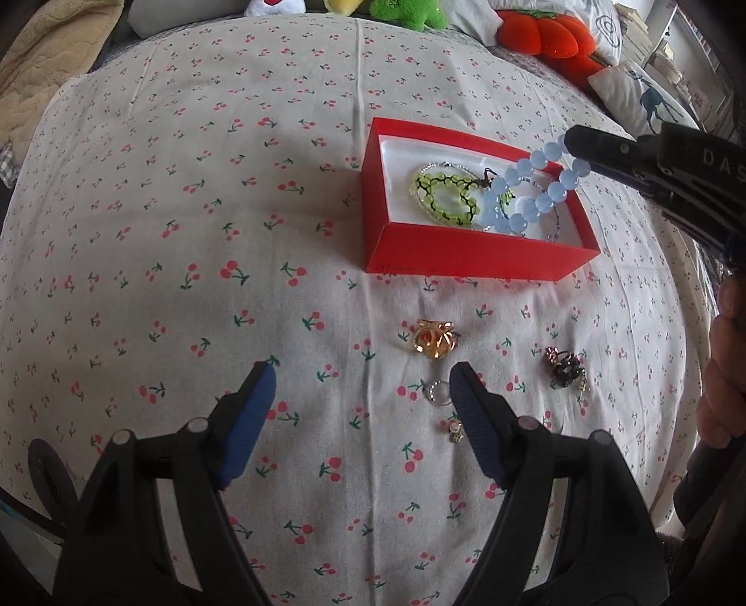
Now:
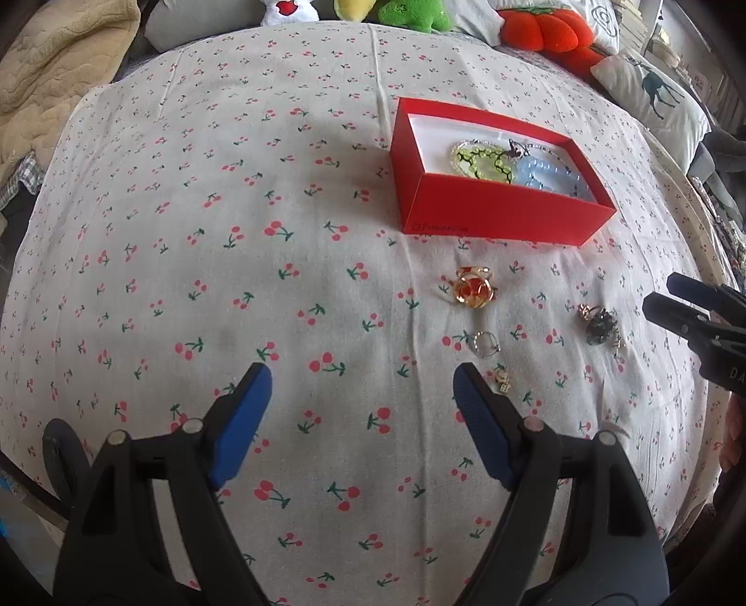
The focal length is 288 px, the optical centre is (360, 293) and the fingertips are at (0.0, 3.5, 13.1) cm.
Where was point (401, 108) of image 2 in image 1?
[374, 130]
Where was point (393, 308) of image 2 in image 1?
[349, 359]
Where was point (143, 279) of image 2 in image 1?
[106, 314]
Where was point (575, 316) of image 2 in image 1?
[541, 360]
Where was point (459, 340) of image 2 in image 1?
[415, 390]
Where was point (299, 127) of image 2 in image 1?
[266, 142]
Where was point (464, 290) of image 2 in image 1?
[424, 339]
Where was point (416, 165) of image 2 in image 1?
[381, 207]
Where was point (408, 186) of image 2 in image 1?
[372, 227]
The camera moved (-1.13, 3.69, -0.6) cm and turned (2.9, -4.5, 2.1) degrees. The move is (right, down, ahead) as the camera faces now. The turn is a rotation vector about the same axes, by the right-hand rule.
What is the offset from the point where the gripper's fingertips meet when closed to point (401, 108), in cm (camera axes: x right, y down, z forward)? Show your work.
Match in image 1: (374, 130)
Lens distortion: too large to triangulate
Estimated depth ≈ 17.6 cm
Right of the camera ≈ 3.0 cm
Down from the camera ≈ -13.5 cm
From the fingertips = (right, down, depth) − fingertips = (3.0, -13.5, 17.6) − (0.0, 3.5, 13.1) = (3.0, -17.0, 4.5) cm
Between the fingers? no
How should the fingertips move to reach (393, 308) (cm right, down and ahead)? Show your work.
Match in image 1: (349, 359)
Lens distortion: small
With the camera's turn undone = (349, 359) rotated by (-2.9, 4.5, -2.1) degrees = (374, 375)
Disparity in y = 375 − 308 = 67 px
Pixels from centre = 375 − 293 = 82 px
Depth = (focal length × move down − pixels from centre × move ahead) / disparity = (288 × 3.69 − 82 × (-0.6)) / 67 = (1062.72 − (-49.2)) / 67 = 1111.92 / 67 = 16.6 cm
Right of the camera = (x − centre x) × depth / focal length = (393 − 360) × 16.6 / 288 = 1.9 cm
Down from the camera = (y − centre y) × depth / focal length = (308 − 293) × 16.6 / 288 = 0.9 cm
From the fingertips = (right, down, depth) − fingertips = (1.9, 0.9, 16.6) − (0.0, 3.5, 13.1) = (1.9, -2.6, 3.5) cm
Between the fingers? no
